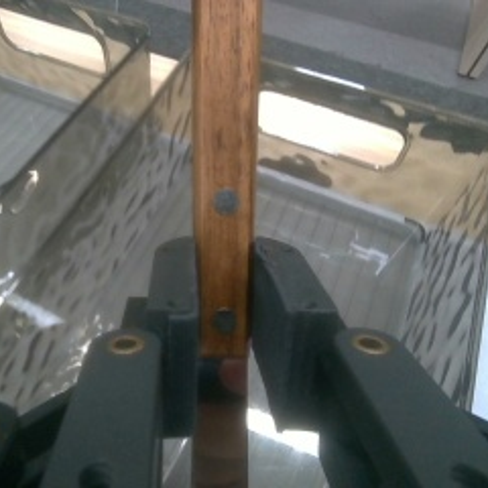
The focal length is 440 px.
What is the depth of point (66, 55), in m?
0.28
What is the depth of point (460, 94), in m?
1.24
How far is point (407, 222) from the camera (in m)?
0.26
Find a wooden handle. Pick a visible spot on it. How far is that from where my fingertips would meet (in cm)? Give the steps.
Where the fingertips would meet: at (219, 270), depth ≈ 11.2 cm
Wooden handle: at (228, 23), depth ≈ 8.3 cm
Forward = object depth - fingertip depth = 8.3 - 11.2 = -2.9 cm
Right of the fingertips ≈ 0.0 cm
Down from the fingertips ≈ -4.8 cm
Straight-line distance = sqrt(forward^2 + right^2 + down^2) = sqrt((-2.9)^2 + 0.0^2 + (-4.8)^2) = 5.6 cm
